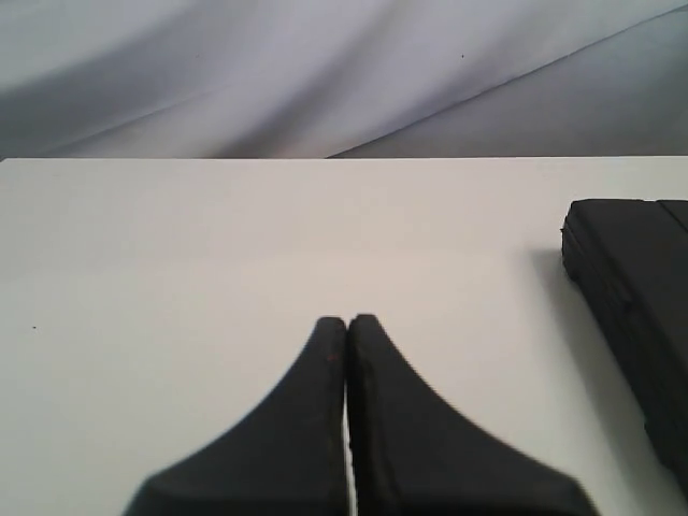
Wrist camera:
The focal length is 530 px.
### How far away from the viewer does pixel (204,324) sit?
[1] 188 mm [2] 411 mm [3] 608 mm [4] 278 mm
2

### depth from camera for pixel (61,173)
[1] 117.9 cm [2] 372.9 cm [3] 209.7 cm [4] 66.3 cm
4

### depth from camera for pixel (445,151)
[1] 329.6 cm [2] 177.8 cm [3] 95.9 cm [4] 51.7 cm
3

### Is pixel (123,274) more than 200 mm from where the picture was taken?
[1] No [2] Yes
2

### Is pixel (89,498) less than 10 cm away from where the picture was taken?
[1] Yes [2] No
2

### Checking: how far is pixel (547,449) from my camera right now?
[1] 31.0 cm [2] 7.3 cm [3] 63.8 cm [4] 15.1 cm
1

